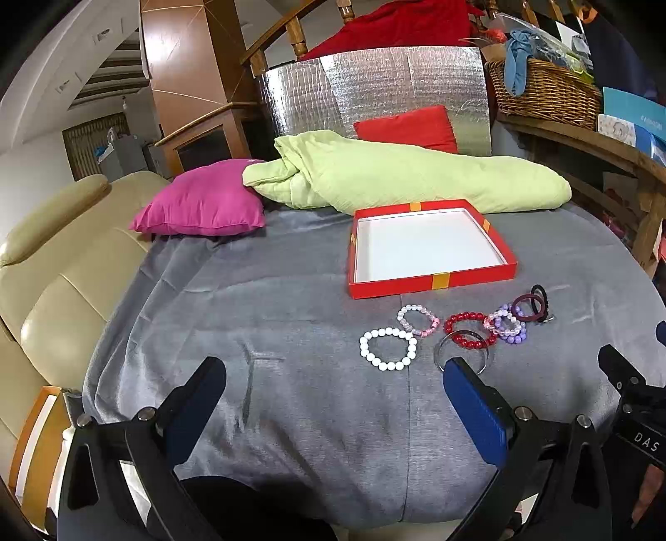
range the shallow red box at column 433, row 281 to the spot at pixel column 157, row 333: 520 millimeters
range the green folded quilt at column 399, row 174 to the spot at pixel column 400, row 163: 30 millimeters
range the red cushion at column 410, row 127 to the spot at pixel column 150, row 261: 1068 millimeters
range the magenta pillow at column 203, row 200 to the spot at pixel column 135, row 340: 400 millimeters
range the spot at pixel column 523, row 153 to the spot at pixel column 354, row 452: 1390 millimeters
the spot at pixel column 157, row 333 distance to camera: 427 millimeters
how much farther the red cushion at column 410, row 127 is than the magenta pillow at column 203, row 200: 283 millimeters
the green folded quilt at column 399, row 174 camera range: 525 millimeters
